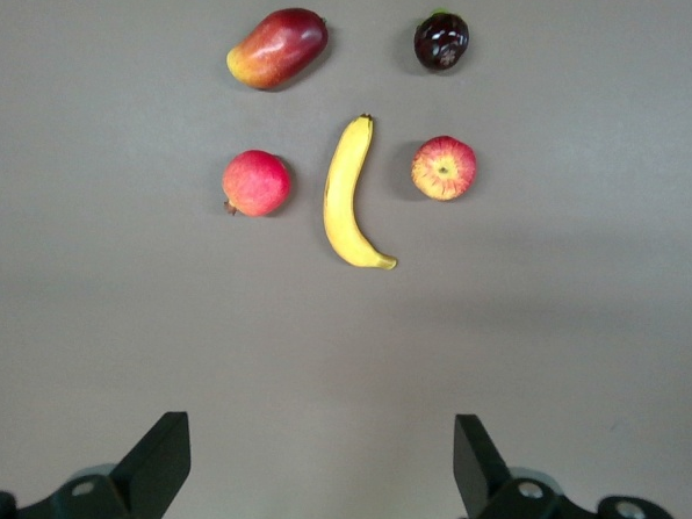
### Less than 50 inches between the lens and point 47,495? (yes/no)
Yes.

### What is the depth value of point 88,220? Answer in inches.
About 24.1 inches.

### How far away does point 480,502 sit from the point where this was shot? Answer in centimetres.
About 11.9 centimetres.

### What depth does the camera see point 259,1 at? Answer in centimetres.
About 54.8 centimetres.

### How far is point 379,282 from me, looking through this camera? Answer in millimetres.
About 599 millimetres.

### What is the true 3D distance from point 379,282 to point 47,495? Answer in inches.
About 24.4 inches.

